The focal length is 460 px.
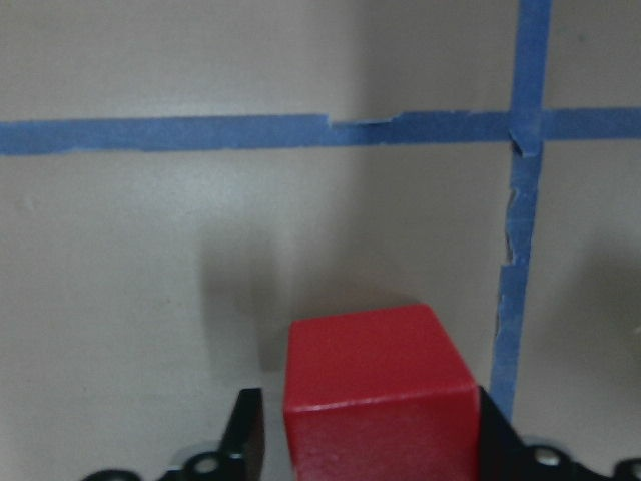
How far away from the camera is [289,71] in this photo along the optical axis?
137mm

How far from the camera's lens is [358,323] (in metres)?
0.153

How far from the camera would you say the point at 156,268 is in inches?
5.96

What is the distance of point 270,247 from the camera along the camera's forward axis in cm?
15.2

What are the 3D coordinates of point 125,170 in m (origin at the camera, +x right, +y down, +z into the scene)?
(-0.060, -0.022, 0.142)

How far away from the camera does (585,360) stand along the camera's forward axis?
173 millimetres

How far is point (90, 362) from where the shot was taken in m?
0.159

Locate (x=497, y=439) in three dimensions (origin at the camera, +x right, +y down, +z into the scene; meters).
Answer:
(0.045, 0.050, 0.119)

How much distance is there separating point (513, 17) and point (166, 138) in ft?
0.357

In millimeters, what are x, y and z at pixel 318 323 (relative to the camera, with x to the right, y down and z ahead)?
(-1, 27, 156)

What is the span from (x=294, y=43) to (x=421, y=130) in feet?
0.151

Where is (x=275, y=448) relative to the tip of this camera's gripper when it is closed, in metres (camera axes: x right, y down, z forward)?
(-0.030, 0.020, 0.015)

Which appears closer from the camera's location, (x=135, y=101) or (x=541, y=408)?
(x=135, y=101)

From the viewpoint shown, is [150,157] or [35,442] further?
[35,442]

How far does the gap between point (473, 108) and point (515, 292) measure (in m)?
0.065

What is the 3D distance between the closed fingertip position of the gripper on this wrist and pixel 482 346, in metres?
0.050

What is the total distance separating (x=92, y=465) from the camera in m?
0.172

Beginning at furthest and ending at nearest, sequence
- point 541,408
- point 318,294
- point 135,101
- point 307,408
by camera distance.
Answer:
point 541,408 → point 318,294 → point 135,101 → point 307,408

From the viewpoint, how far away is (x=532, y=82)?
5.60 inches

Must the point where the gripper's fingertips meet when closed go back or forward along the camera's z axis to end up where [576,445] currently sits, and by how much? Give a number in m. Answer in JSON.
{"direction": "forward", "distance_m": 0.024}

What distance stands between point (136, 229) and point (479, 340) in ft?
0.405

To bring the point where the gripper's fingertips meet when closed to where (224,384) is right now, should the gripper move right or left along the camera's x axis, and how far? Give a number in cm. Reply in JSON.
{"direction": "left", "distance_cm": 4.7}

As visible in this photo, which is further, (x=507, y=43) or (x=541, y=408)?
(x=541, y=408)

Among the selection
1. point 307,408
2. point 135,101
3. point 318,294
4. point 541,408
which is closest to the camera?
point 307,408

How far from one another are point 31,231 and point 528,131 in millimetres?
159

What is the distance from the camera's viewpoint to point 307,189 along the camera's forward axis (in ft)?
0.483

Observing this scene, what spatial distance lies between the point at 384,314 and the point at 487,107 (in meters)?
0.073
